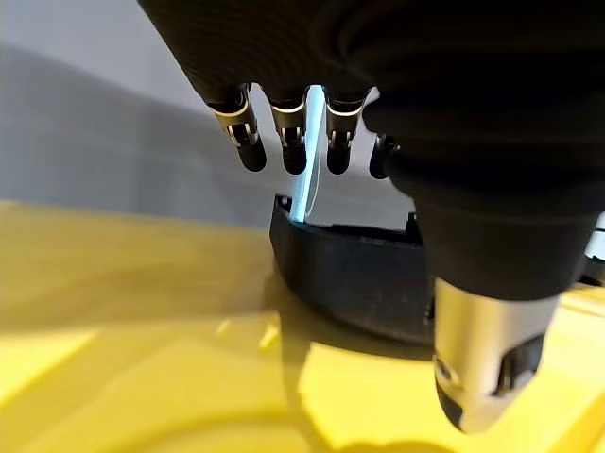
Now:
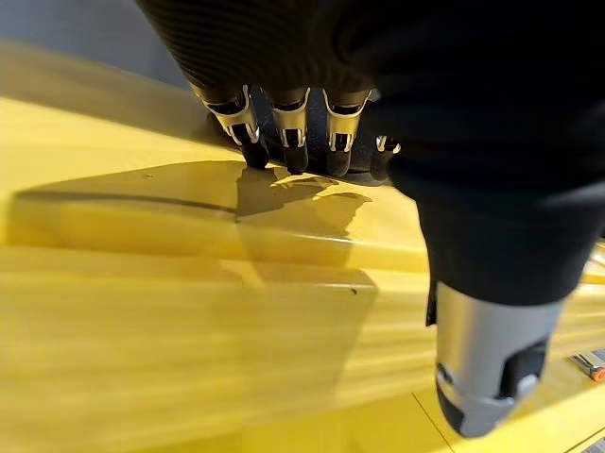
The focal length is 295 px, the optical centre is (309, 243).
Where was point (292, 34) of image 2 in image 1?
on the gripper
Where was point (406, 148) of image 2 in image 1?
on the gripper
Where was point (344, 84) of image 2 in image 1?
on the gripper
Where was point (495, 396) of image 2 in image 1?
on the gripper
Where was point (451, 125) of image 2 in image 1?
on the gripper
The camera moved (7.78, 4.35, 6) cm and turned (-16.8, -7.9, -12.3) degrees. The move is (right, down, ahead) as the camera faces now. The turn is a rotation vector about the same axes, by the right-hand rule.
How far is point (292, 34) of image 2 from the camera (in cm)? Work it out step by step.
In image 1: it moves with the camera, so can't triangulate
Depth by eye ≈ 6.6 cm
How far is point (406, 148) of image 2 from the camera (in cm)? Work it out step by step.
In image 1: it moves with the camera, so can't triangulate
Depth by eye ≈ 6.5 cm
